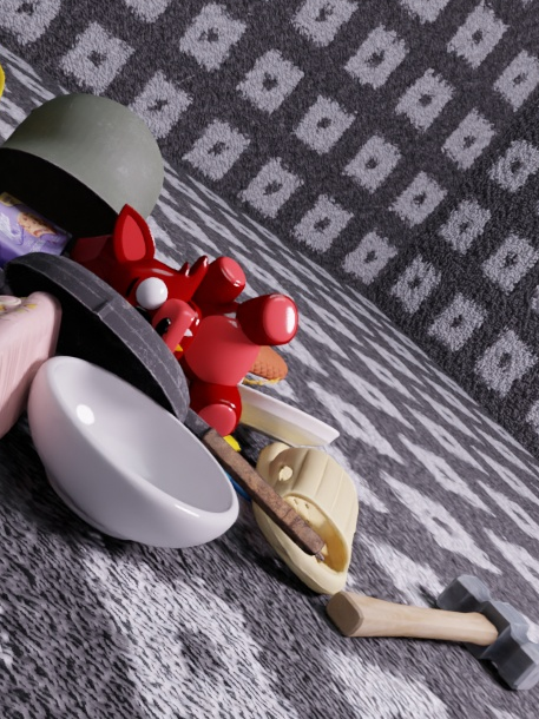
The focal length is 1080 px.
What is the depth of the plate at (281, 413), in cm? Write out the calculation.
Opposite edges: (237, 388), (339, 436)
Physical size across the line of sight ≈ 12.1 cm
Size in the image = √((339 - 237)² + (436 - 388)²) = 113 px
Distance = focal length · physical size / size in the image = 1080 · 12.1 / 113 = 115.6 cm
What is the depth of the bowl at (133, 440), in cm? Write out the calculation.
Opposite edges: (32, 381), (227, 530)
Physical size across the line of sight ≈ 17.8 cm
Size in the image = √((227 - 32)² + (530 - 381)²) = 245 px
Distance = focal length · physical size / size in the image = 1080 · 17.8 / 245 = 78.5 cm
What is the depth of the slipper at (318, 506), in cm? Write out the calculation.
Opposite edges: (316, 448), (316, 592)
Physical size across the line of sight ≈ 13.6 cm
Size in the image = 592 - 448 = 144 px
Distance = focal length · physical size / size in the image = 1080 · 13.6 / 144 = 102.0 cm
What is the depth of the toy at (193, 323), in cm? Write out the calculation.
Opposite edges: (106, 236), (277, 381)
Physical size across the line of sight ≈ 21.3 cm
Size in the image = √((277 - 106)² + (381 - 236)²) = 224 px
Distance = focal length · physical size / size in the image = 1080 · 21.3 / 224 = 102.7 cm
